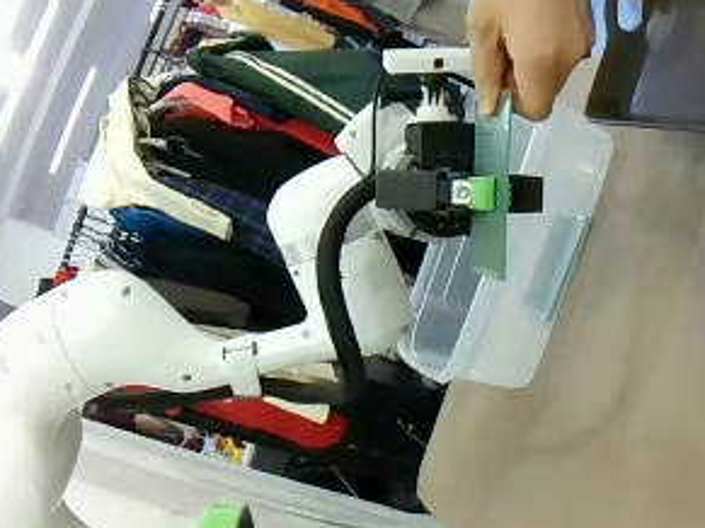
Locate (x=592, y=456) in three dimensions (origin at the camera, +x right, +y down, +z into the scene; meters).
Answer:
(0.208, 0.170, 0.738)

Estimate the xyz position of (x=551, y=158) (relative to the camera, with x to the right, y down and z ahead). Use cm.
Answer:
(19.7, -10.6, 85.7)

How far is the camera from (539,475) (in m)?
0.812

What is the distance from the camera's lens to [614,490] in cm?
68.8

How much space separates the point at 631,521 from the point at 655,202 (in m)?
0.303

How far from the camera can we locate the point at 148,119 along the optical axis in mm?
1902

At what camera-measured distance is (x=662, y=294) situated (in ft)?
2.361

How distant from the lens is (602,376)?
2.532ft

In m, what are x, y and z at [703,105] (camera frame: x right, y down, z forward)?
(0.287, -0.132, 0.674)

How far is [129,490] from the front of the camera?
1871 mm

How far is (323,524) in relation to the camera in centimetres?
198.6

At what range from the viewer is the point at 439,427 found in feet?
3.570

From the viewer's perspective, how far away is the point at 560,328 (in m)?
0.879

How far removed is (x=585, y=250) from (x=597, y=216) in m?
0.038
